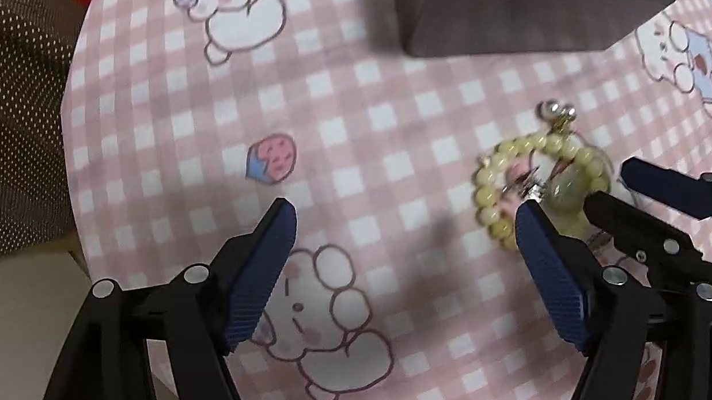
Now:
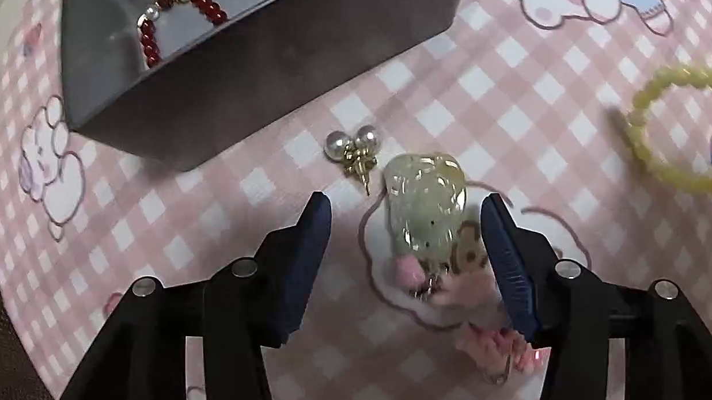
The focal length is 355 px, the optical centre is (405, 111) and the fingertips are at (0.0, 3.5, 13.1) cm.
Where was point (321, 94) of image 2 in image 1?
[528, 52]
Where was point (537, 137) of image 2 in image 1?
[634, 139]
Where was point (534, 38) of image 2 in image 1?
[645, 81]
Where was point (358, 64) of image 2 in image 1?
[553, 45]
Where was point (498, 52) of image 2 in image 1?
[626, 79]
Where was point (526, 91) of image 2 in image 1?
[634, 109]
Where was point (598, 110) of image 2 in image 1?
[666, 141]
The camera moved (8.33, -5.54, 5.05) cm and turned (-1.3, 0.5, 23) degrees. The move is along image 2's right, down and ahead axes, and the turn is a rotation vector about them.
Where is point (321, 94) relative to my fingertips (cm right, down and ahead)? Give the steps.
Match in image 1: (528, 52)
Lens distortion: small
With the camera's turn undone = (528, 52) rotated by (1.3, -0.5, -23) degrees = (491, 1)
Parallax in x = 491 - 321 = 170 px
Pixels from centre = 491 - 405 = 86 px
Depth = (focal length * move right - pixels from centre * move ahead) / parallax = (355 * 8.33 - 86 * 5.05) / 170 = (2957.15 - 434.3) / 170 = 2522.85 / 170 = 14.8 cm
Right of the camera = (x - centre x) * depth / focal length = (321 - 405) * 14.8 / 355 = -3.5 cm
Down from the camera = (y - centre y) * depth / focal length = (94 - 111) * 14.8 / 355 = -0.7 cm
Offset = (right, down, depth) - fingertips = (-3.5, -0.7, 14.8) - (0.0, 3.5, 13.1) = (-3.5, -4.2, 1.7) cm
Between the fingers? no
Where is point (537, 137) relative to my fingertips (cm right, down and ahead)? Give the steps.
Match in image 1: (634, 139)
Lens distortion: too large to triangulate
Depth ≈ 14.2 cm
Right of the camera ≈ 5.6 cm
Down from the camera ≈ 1.1 cm
Offset = (right, down, depth) - fingertips = (5.6, 1.1, 14.2) - (0.0, 3.5, 13.1) = (5.6, -2.4, 1.1) cm
Between the fingers? no
